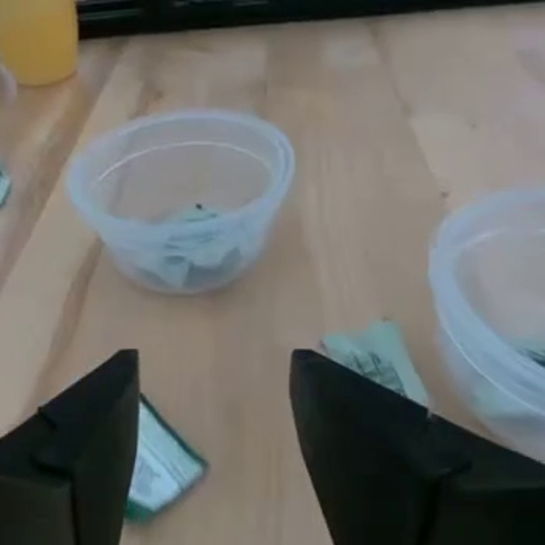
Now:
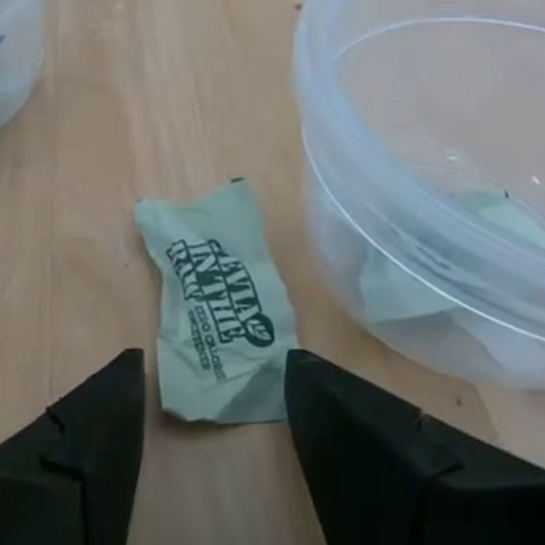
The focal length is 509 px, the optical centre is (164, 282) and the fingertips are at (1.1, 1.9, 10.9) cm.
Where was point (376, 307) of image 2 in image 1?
[485, 407]
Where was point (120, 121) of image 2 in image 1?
[313, 273]
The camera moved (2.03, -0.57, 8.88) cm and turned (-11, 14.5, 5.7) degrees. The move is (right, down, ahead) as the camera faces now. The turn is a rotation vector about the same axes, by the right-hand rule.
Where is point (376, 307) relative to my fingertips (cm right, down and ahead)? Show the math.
In image 1: (485, 407)
Lens distortion: too large to triangulate
Depth ≈ 10.6 cm
Right of the camera = (x − centre x) × depth / focal length = (376 − 164) × 10.6 / 509 = 4.4 cm
Down from the camera = (y − centre y) × depth / focal length = (307 − 282) × 10.6 / 509 = 0.5 cm
From the fingertips = (right, down, depth) − fingertips = (4.4, 0.5, 10.6) − (1.1, 1.9, 10.9) = (3.3, -1.4, -0.3) cm
Between the fingers? maybe
